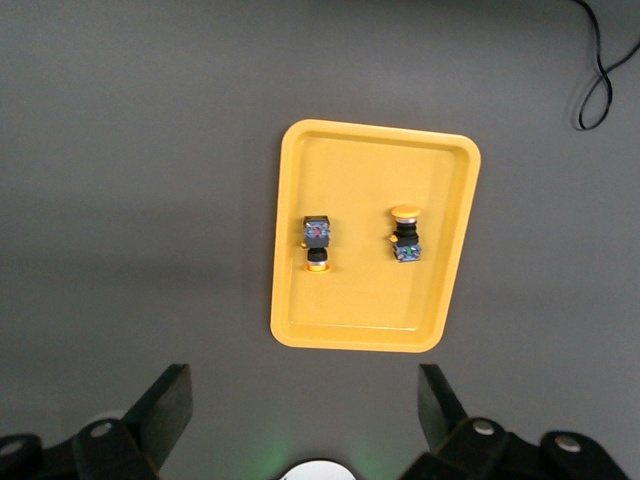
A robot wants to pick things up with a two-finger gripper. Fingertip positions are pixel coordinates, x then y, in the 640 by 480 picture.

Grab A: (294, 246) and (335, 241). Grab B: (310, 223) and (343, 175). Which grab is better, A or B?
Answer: A

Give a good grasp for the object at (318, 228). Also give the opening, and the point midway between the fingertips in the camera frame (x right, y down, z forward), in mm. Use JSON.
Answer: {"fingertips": [[294, 243], [335, 240]], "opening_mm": 59, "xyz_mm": [-12, 1, 558]}

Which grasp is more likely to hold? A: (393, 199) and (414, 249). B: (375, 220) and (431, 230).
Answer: B

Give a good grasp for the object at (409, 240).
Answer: [[381, 235], [421, 229]]

